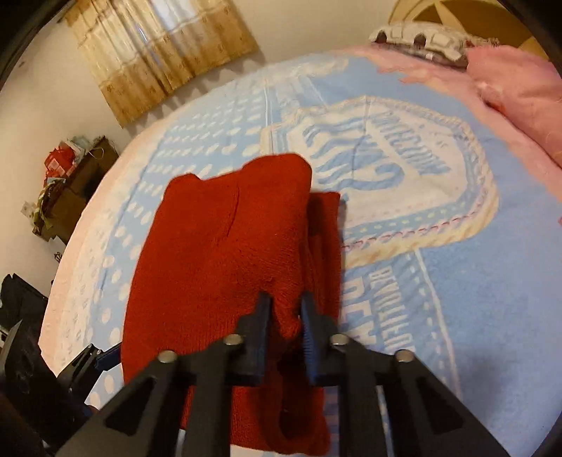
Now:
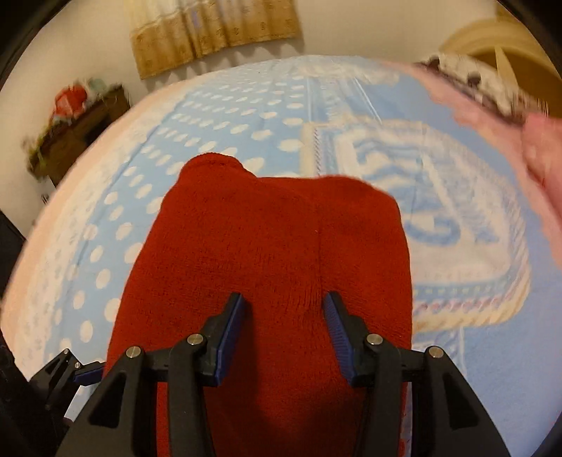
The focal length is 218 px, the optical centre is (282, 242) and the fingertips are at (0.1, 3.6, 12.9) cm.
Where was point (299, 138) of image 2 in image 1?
[258, 142]
